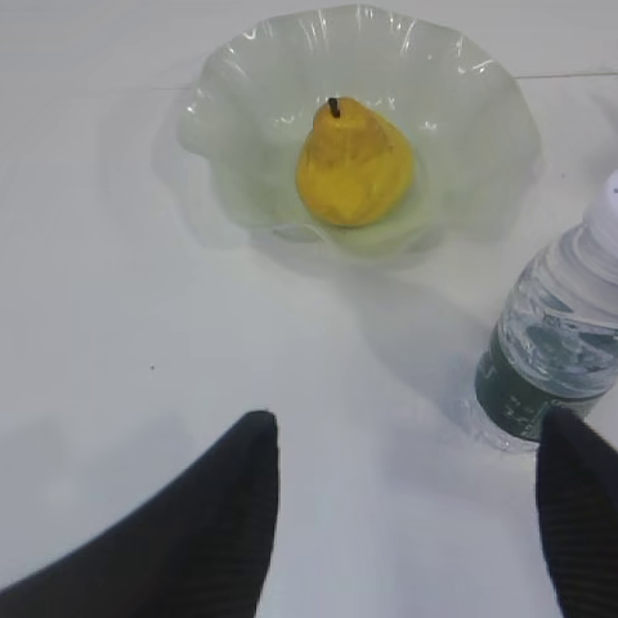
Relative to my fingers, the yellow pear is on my left.
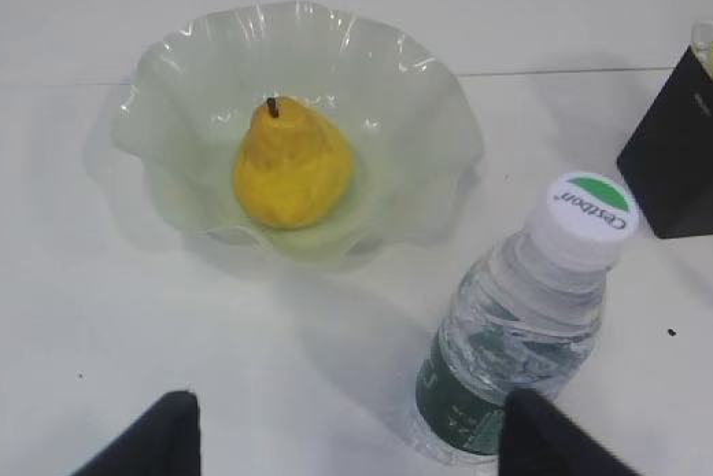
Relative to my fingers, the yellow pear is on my left.
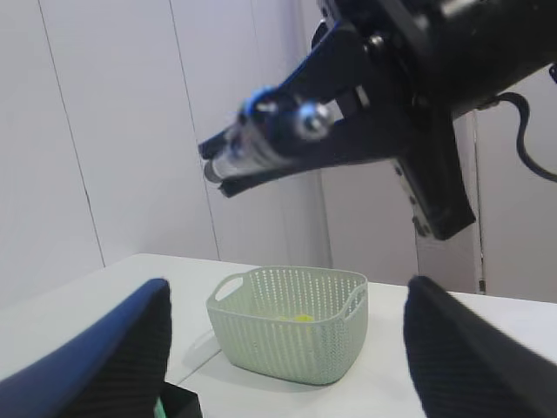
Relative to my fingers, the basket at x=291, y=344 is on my right.
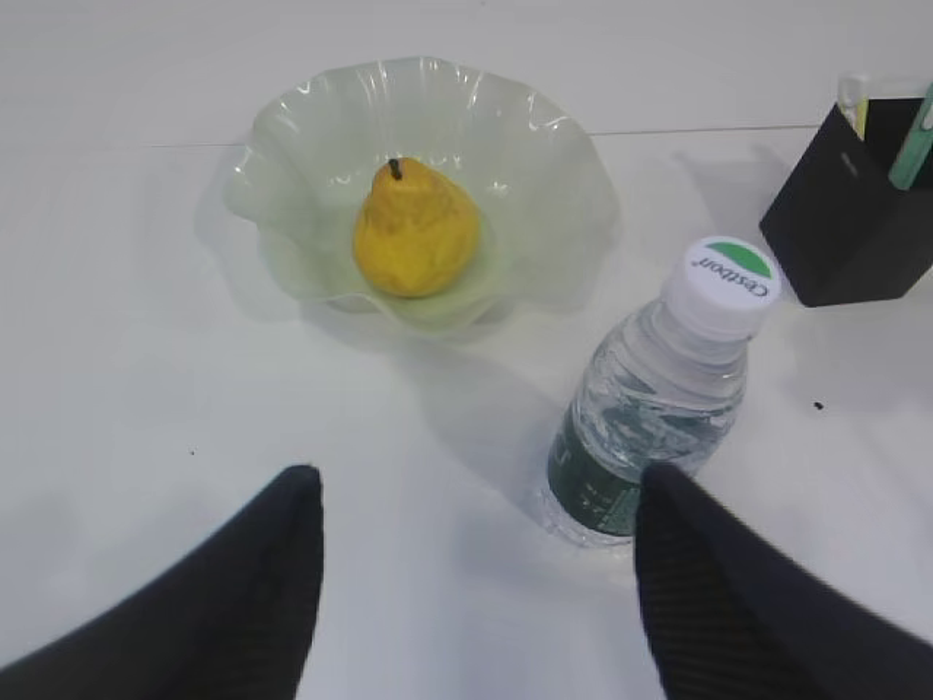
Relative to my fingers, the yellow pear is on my left.
